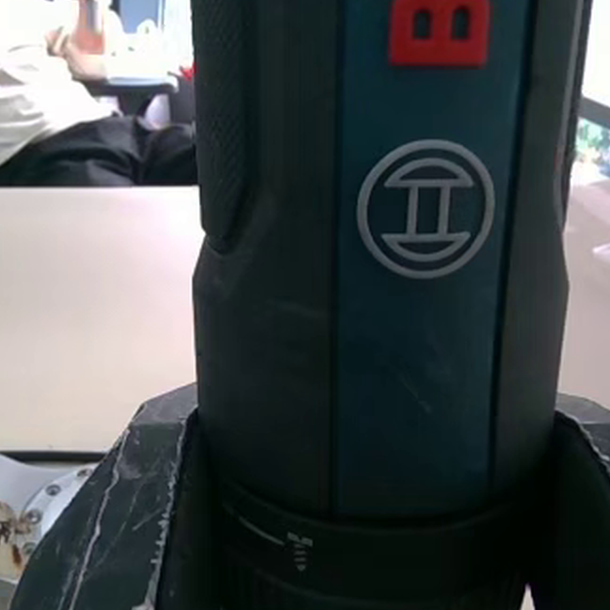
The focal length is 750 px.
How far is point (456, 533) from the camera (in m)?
0.074
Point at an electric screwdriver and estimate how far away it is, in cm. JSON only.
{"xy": [390, 19], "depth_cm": 5.9}
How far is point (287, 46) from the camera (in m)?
0.060
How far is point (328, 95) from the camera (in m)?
0.061
